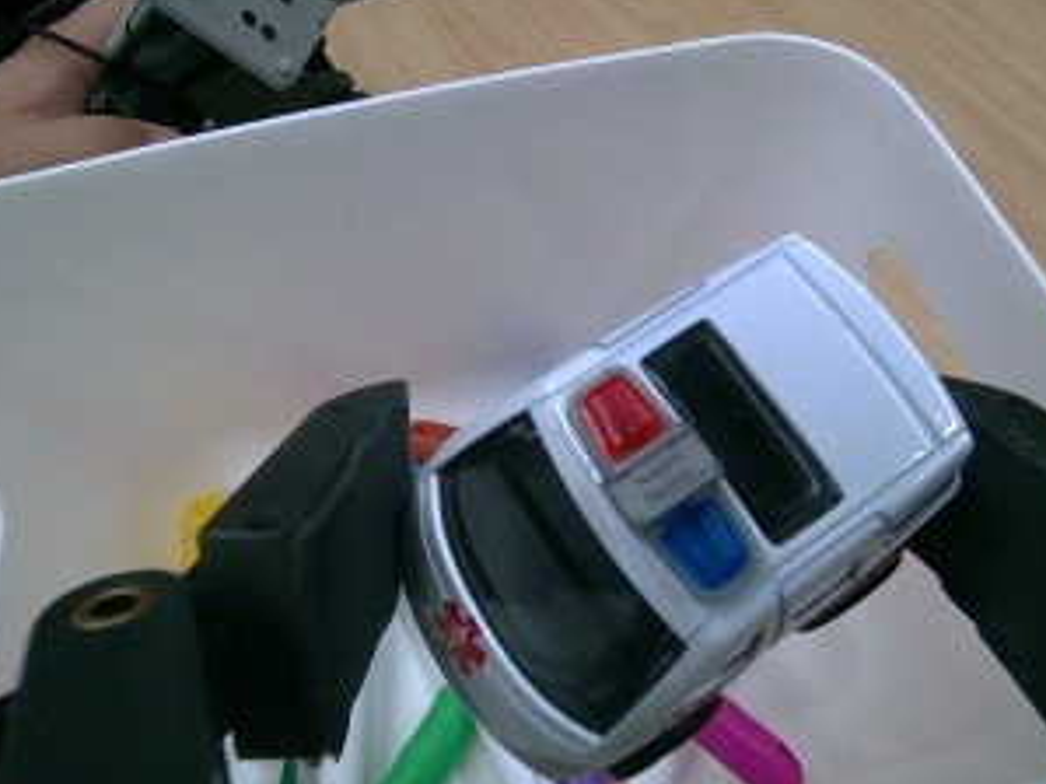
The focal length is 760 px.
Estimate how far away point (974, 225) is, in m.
0.17
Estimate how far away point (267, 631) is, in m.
0.07
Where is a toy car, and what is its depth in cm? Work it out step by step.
Location: (683, 512)
Edges: (442, 671), (899, 330)
Span in the image = sqrt((899 - 442)^2 + (671 - 330)^2) = 570 px
Actual span: about 6.1 cm
Depth = focal length * actual span / span in the image = 760 * 6.1 / 570 = 8.1 cm
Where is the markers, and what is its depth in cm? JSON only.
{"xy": [432, 747], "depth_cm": 23.4}
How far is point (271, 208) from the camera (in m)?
0.22
